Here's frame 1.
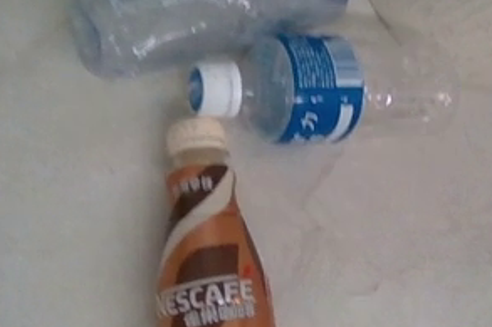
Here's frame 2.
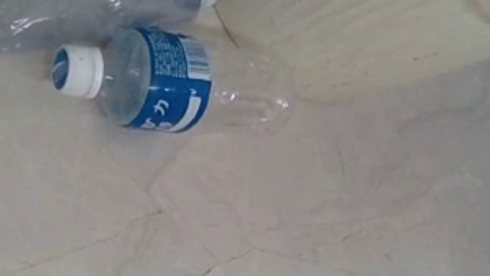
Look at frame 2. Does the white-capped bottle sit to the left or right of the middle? left
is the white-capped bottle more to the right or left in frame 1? right
